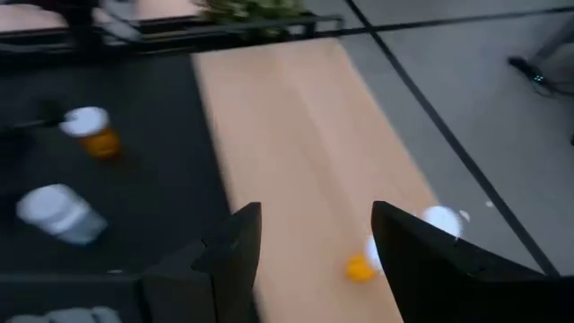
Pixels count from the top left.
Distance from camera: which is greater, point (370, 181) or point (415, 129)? Point (415, 129).
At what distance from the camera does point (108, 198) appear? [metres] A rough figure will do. Approximately 0.4 meters.
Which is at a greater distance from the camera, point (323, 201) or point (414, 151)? Point (414, 151).
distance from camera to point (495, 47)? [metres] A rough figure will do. Approximately 2.1 meters.
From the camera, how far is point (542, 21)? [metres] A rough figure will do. Approximately 2.4 meters.
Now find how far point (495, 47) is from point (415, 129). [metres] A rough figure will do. Approximately 1.2 meters.
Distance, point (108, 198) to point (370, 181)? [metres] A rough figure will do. Approximately 0.3 meters.
